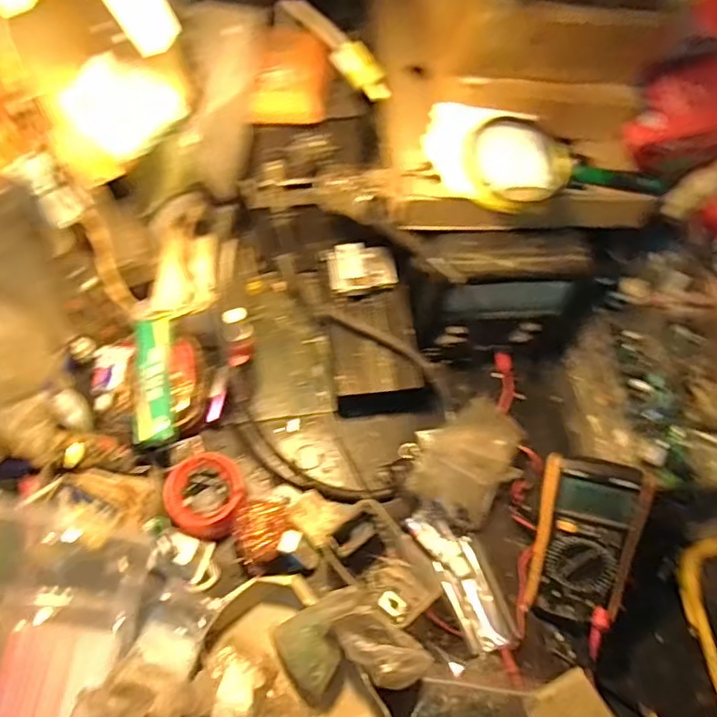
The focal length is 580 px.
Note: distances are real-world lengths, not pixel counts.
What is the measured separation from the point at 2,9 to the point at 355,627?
1.829 feet

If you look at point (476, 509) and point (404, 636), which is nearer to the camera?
point (404, 636)

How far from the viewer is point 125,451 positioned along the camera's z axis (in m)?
0.629

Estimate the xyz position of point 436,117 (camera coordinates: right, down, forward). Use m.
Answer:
(0.072, -0.227, 0.573)

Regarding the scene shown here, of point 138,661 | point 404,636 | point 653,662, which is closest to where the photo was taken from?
point 138,661

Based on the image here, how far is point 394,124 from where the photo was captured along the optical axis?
2.081 ft

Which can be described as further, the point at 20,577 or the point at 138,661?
the point at 20,577

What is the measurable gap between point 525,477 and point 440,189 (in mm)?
327

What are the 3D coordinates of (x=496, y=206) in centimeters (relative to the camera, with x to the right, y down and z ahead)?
(12.3, -13.6, 54.6)

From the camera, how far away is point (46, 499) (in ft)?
1.873

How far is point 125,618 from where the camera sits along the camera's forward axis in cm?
54.9

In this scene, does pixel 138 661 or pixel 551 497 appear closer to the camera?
pixel 138 661

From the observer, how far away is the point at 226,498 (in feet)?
2.005

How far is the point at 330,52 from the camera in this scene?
2.037 ft

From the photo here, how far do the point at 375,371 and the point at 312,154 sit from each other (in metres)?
0.244

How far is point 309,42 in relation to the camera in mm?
612

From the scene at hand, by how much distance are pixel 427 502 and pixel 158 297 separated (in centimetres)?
37.4

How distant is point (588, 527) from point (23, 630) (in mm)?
543

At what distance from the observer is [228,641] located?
54.9 cm

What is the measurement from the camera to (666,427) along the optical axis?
1.982 ft

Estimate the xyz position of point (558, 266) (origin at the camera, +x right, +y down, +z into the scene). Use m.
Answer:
(0.190, -0.087, 0.581)

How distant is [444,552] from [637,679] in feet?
0.744

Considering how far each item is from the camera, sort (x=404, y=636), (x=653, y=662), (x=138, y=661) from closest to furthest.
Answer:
(x=138, y=661) → (x=404, y=636) → (x=653, y=662)
